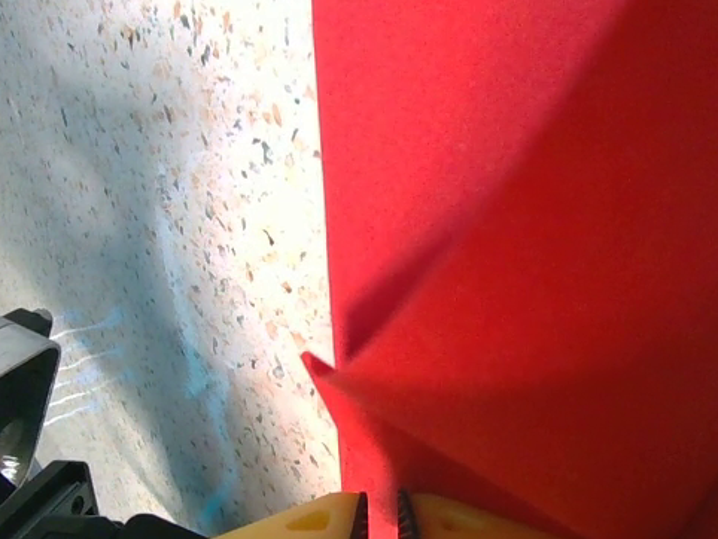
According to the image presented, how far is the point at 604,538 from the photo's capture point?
65mm

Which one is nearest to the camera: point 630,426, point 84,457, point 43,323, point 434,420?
point 630,426

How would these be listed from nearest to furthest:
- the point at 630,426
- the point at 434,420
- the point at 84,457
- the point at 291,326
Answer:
the point at 630,426, the point at 434,420, the point at 291,326, the point at 84,457

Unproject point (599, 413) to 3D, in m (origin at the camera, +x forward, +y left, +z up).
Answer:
(0.061, -0.026, -0.016)

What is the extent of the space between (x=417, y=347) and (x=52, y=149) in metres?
0.165

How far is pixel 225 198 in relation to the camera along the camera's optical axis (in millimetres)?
114

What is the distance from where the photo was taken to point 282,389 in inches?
4.62

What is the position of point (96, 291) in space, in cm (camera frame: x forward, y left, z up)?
(20.2, 9.0, -0.8)

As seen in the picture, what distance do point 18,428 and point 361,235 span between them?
97 mm

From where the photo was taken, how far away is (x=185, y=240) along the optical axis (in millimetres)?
133

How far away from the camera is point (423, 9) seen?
0.065m

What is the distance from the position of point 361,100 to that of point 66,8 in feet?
0.368

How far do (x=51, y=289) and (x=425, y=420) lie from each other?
0.229 metres

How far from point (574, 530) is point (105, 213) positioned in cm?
15.1

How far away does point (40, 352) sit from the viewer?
0.398 feet

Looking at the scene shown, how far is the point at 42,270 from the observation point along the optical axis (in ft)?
0.855

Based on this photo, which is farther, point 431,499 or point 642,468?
point 431,499

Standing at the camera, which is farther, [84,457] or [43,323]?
[84,457]

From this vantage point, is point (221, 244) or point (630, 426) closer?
point (630, 426)

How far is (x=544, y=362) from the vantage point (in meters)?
0.065

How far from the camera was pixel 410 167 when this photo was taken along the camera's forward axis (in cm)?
7.3

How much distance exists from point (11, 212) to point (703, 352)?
0.300 metres

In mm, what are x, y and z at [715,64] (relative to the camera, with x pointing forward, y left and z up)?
(46, -28, 16)
